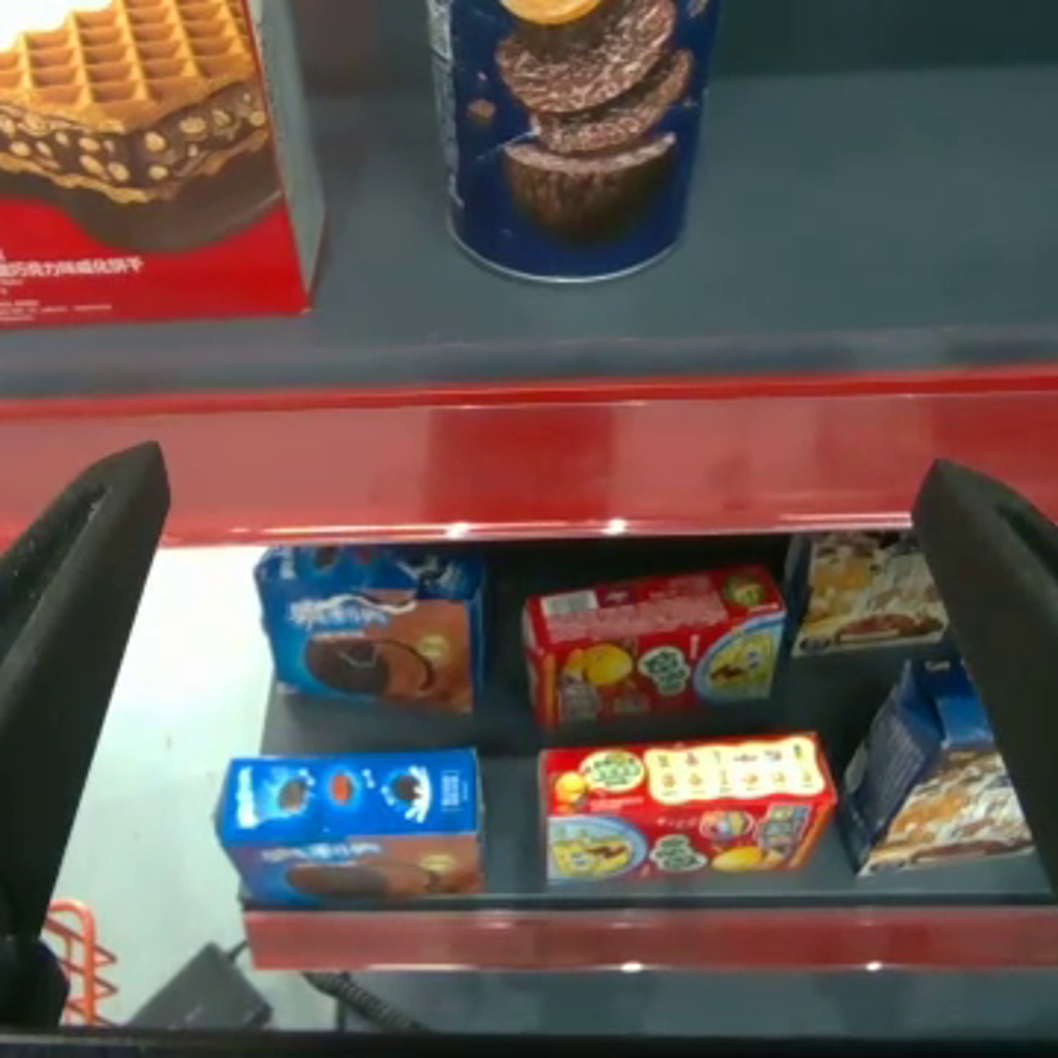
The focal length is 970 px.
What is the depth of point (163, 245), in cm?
24.0
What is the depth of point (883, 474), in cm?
23.9
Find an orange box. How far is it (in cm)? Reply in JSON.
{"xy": [677, 806], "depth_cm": 49.0}
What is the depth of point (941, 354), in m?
0.23
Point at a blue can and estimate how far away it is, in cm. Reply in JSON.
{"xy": [571, 74], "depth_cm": 21.7}
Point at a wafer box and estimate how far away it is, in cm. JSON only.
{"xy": [74, 130], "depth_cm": 21.8}
